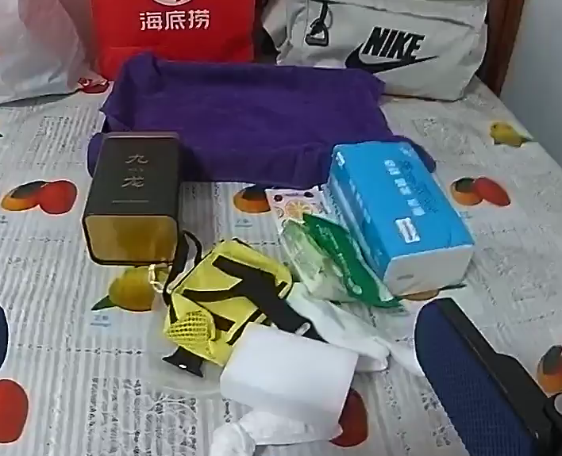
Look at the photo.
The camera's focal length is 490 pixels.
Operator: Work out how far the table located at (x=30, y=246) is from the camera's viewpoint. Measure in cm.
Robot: 41.8 cm
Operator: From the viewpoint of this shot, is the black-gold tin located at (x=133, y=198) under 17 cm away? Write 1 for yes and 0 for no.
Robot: 0
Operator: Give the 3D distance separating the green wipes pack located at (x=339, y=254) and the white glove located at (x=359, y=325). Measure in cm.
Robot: 6.9 cm
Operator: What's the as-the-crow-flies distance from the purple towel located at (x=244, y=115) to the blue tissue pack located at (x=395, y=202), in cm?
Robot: 26.1 cm
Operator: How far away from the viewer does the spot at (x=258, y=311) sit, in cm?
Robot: 36.8 cm
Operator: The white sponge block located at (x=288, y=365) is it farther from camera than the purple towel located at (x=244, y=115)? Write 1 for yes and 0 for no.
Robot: 0
